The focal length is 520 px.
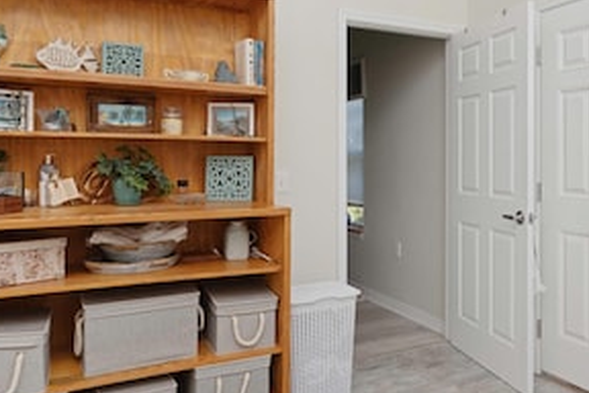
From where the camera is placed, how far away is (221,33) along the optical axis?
2626mm

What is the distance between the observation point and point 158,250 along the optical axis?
90.0 inches

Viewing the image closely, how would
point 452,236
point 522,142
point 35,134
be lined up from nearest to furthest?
point 35,134 → point 522,142 → point 452,236

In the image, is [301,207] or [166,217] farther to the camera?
[301,207]

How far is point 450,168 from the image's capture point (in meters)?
3.30

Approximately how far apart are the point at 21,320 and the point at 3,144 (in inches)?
29.6

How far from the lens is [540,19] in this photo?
2691mm

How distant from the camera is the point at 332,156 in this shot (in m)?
2.96

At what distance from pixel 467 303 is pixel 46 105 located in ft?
8.25

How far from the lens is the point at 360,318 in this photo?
4.06 metres

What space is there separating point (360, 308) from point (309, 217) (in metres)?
1.70

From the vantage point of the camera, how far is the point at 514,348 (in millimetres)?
2690

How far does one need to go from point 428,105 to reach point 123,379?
2.57 m

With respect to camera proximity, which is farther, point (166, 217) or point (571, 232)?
point (571, 232)

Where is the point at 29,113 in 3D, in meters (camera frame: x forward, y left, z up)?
(2.30, 1.06, 0.35)

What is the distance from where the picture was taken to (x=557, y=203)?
8.77 feet

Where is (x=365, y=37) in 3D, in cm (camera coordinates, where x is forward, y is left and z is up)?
(446, -65, 140)

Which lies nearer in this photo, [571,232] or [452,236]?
[571,232]

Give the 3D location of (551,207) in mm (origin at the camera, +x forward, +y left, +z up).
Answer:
(2714, -1427, -60)

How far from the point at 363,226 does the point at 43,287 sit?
311cm

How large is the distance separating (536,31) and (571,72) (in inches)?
12.5

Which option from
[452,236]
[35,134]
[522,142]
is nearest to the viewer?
[35,134]

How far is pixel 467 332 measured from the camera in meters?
3.18
